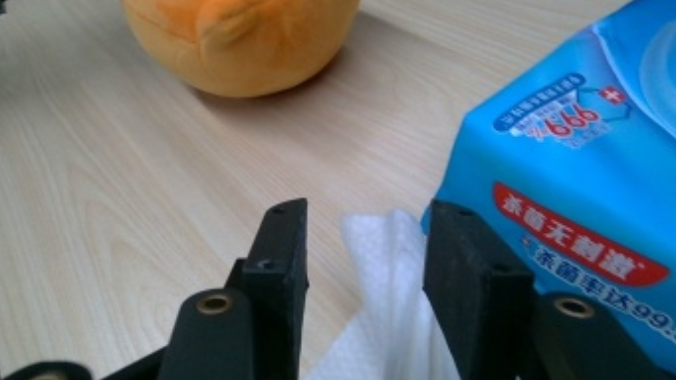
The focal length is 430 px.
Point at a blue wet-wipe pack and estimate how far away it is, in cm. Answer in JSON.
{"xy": [597, 163], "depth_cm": 11.6}
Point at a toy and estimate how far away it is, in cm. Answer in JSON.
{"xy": [242, 26], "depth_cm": 20.7}
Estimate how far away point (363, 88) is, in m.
0.257
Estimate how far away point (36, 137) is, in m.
0.300
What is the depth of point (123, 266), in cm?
21.1
